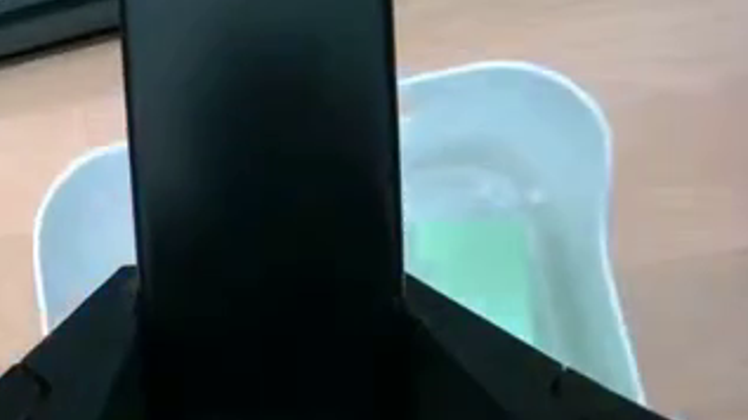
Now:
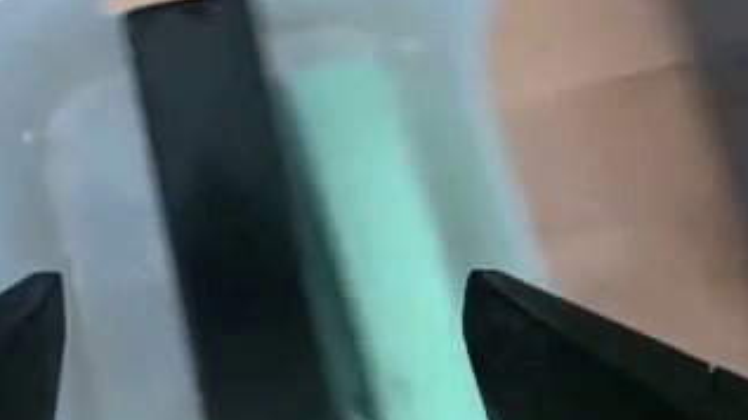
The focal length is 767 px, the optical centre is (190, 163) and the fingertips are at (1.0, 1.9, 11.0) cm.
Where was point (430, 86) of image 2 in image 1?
[560, 237]
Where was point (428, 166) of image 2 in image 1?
[558, 313]
